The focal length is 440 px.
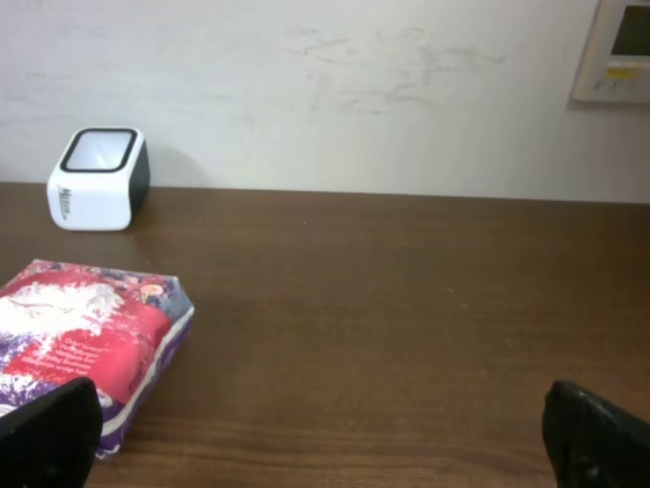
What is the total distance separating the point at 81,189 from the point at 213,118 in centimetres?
19.1

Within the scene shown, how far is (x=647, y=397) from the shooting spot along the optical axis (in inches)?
12.72

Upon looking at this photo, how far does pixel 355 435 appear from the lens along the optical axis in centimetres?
28.3

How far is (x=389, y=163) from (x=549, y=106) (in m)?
0.219

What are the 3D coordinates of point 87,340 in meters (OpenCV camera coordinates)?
(-0.141, 0.057, 0.257)

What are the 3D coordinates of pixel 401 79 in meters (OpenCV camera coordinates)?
(0.097, -0.210, 0.560)

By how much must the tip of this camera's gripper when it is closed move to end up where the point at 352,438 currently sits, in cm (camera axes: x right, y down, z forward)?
(2.0, 9.0, 18.7)

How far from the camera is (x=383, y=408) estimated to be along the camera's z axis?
0.303 metres

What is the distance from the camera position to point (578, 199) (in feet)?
2.120

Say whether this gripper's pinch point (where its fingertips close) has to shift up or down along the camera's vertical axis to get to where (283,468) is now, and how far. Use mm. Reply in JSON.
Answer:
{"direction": "down", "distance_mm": 99}

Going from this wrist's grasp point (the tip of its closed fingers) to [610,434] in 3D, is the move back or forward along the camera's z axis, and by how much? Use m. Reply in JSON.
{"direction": "back", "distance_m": 0.021}

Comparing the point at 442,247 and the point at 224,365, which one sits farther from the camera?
the point at 442,247

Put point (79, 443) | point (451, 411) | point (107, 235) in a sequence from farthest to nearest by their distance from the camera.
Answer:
1. point (107, 235)
2. point (451, 411)
3. point (79, 443)

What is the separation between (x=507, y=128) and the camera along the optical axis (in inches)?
23.37

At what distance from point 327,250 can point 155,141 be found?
29.6 centimetres

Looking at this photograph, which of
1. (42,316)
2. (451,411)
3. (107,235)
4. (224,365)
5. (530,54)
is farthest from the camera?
(530,54)

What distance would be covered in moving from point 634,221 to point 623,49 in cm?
22.1

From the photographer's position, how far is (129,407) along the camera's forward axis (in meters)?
0.242

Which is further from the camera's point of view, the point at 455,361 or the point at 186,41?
the point at 186,41

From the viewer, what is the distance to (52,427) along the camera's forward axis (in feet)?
0.256

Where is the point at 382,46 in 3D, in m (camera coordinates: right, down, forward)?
(0.071, -0.243, 0.541)

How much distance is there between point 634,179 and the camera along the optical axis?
2.075 ft

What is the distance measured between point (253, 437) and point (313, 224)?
303 millimetres

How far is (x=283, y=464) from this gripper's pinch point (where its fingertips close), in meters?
0.196

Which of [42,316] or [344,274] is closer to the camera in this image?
[42,316]

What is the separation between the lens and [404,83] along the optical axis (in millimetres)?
562

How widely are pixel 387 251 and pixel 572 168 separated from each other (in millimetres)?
329
